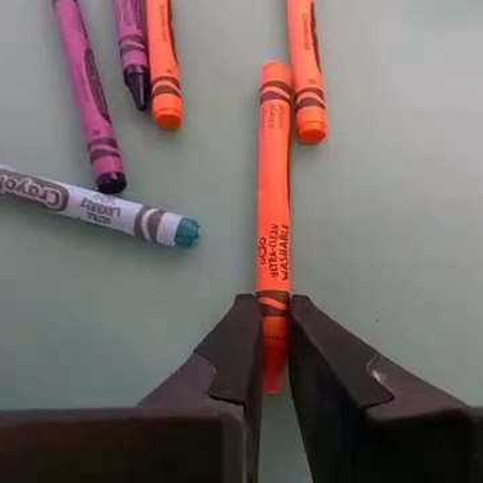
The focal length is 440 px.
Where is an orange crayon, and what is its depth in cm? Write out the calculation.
Location: (277, 94)
Edges: (272, 393), (275, 62)
Apparent size = √((275 - 272)² + (393 - 62)²) = 331 px
Real size ≈ 8.2 cm
Distance = focal length · real size / apparent size = 440 · 8.2 / 331 = 10.9 cm
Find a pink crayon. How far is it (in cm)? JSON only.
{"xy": [106, 163], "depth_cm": 10.5}
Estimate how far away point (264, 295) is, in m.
0.100
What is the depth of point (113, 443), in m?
0.036
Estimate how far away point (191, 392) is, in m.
0.062
